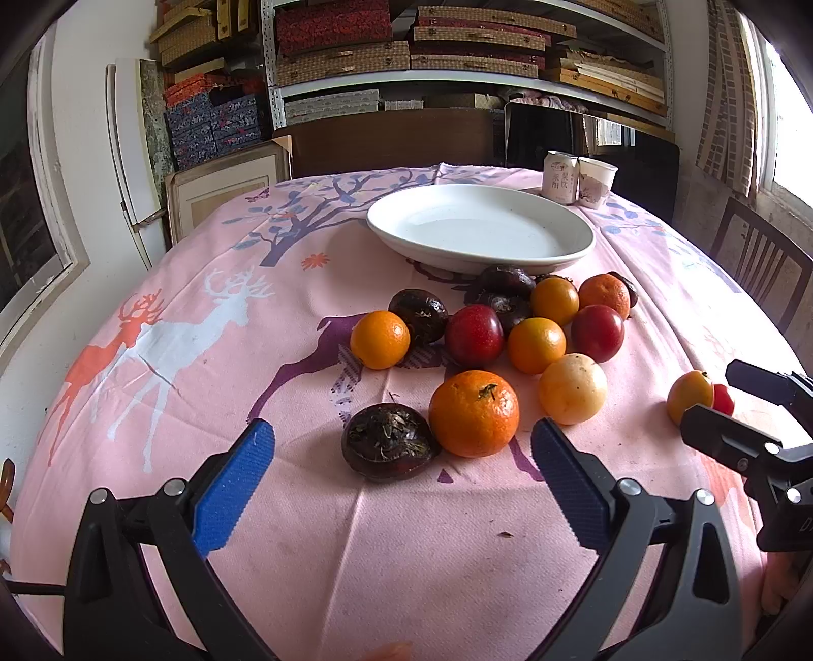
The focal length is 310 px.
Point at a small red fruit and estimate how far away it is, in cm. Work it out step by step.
Position in the image: (472, 336)
Edges: (460, 309), (487, 363)
Size in the image = √((487 - 460)² + (363 - 309)²) = 60 px
True size ≈ 3.7 cm
Depth = focal length × true size / size in the image = 310 × 3.7 / 60 = 19.1 cm
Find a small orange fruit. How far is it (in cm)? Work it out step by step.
Position in the image: (472, 409)
Edges: (428, 413), (519, 413)
Size in the image = 519 - 428 = 91 px
True size ≈ 4.4 cm
Depth = focal length × true size / size in the image = 310 × 4.4 / 91 = 15.0 cm
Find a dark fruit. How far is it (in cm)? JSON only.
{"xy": [387, 441], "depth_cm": 13.6}
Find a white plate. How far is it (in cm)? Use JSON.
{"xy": [461, 228], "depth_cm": 35.5}
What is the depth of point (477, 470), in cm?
14.6
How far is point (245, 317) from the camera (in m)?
0.258
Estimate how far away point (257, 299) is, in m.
0.277
